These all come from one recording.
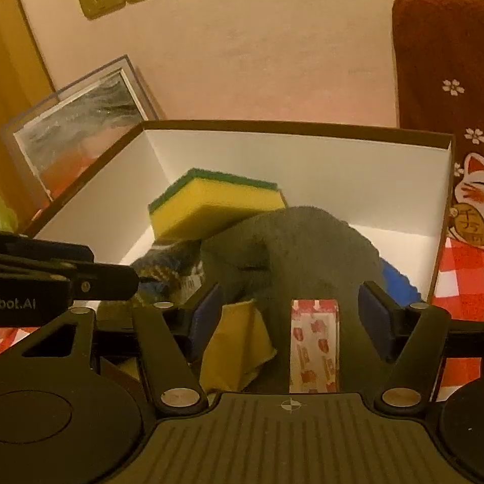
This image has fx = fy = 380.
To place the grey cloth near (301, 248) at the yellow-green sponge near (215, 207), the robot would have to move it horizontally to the left in the image.
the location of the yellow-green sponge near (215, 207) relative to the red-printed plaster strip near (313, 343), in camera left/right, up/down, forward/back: 0.075 metres to the left, 0.089 metres up and 0.060 metres forward
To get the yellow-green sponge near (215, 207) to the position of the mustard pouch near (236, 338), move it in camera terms 0.022 metres to the right, 0.090 metres down and 0.048 metres back.
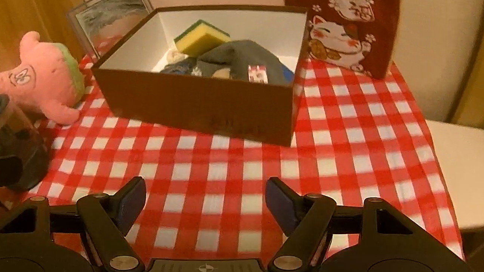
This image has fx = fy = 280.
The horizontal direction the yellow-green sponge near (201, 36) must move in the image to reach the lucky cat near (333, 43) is right.
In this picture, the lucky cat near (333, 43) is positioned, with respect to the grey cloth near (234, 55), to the right.
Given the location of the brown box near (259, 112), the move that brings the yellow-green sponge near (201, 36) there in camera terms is 0.081 metres to the right, 0.138 metres down and 0.116 metres back.
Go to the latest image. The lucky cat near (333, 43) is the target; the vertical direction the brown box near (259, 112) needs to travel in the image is up.
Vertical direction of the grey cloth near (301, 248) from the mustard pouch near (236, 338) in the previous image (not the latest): up
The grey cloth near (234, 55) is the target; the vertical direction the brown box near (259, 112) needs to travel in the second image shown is up.
